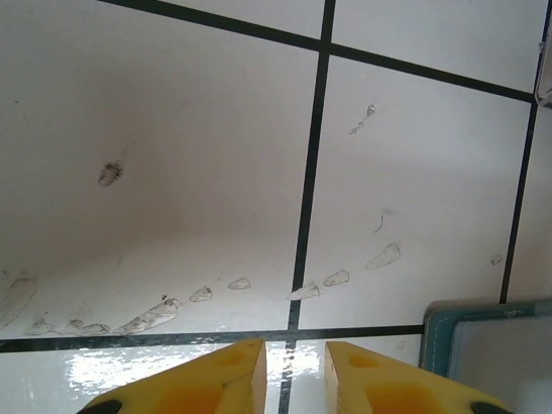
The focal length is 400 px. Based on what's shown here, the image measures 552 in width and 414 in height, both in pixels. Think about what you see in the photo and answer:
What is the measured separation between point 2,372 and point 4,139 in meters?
0.065

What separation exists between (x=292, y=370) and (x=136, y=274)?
0.065 m

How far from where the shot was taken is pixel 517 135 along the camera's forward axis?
0.541ft

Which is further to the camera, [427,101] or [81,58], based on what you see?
[427,101]

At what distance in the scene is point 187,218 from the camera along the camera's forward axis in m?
0.126

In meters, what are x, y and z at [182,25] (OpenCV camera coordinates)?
(-0.028, -0.054, 0.119)

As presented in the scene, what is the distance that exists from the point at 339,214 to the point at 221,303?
51 millimetres

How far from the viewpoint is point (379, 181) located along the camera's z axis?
0.146 metres

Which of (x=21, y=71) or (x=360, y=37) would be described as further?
(x=360, y=37)

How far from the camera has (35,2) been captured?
108 millimetres

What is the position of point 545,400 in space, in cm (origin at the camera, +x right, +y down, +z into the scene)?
(12.8, 9.2, 18.2)

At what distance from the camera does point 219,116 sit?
0.126m

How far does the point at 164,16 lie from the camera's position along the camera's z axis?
0.118 meters

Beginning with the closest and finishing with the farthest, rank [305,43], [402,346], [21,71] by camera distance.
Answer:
[21,71] < [305,43] < [402,346]

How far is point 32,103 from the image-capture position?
11.0cm

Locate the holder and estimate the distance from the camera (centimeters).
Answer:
(438, 347), 15.9 centimeters

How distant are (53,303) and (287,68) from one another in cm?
10.1

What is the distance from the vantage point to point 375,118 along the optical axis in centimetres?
14.3
